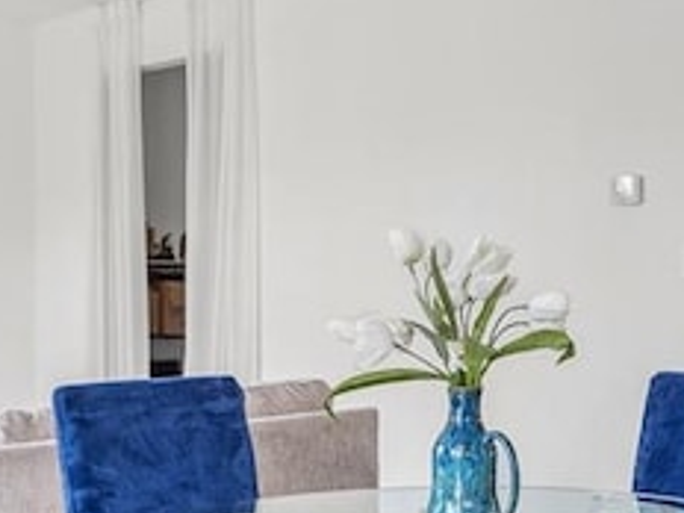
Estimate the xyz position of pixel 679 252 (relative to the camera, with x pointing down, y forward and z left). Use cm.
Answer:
(-2, 422, -112)

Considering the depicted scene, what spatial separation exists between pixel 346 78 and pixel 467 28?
68 centimetres

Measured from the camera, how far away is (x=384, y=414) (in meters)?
5.23

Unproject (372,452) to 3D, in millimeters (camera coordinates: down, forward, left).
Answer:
(558, 3682, -90)

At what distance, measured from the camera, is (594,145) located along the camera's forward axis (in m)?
4.49

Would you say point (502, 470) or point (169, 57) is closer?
point (502, 470)

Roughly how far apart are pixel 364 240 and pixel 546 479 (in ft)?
4.26

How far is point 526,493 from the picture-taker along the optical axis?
2.65 m

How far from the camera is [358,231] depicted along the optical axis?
536 centimetres

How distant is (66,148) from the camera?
7.14m

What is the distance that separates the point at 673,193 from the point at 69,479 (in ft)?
8.17

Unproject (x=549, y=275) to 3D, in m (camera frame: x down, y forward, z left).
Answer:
(0.07, 4.62, -0.75)

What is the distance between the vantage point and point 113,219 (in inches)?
264

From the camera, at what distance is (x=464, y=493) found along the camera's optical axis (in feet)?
6.61

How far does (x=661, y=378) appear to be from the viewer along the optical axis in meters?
2.74

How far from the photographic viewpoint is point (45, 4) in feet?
22.3

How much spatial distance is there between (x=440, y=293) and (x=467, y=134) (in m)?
2.93

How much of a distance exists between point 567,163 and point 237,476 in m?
2.29

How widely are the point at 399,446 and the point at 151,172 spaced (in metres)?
3.82

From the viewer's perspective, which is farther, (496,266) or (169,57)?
(169,57)
